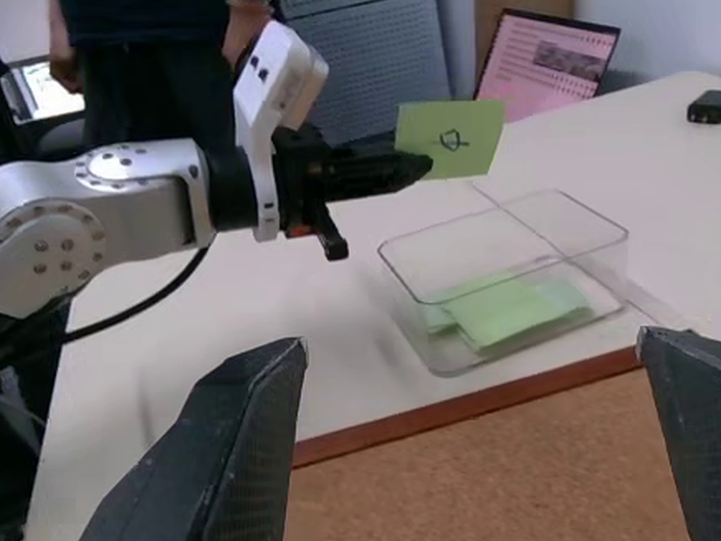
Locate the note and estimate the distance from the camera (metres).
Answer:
(450, 141), 0.410 metres

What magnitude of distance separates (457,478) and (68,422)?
10.46 inches

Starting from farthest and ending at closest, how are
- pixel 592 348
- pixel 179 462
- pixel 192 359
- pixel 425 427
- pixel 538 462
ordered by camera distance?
pixel 192 359
pixel 592 348
pixel 425 427
pixel 538 462
pixel 179 462

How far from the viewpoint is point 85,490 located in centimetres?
37.0

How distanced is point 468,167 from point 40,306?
0.262 meters

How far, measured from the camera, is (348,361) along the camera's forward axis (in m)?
0.427

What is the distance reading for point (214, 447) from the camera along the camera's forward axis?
6.9cm

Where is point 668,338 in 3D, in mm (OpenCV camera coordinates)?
(45, 10, 92)

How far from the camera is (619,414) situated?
0.325 m

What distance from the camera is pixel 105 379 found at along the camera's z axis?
469 millimetres

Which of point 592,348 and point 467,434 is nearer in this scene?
point 467,434

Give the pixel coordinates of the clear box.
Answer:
[505,273]

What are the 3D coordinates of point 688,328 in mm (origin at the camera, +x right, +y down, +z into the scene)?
(204, 36, 390)

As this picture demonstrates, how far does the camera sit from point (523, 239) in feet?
1.632

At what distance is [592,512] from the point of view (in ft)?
0.910

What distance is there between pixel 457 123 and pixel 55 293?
24.3cm

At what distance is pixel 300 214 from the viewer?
375 millimetres

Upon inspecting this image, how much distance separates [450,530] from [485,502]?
0.070 ft

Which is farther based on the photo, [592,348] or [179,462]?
[592,348]
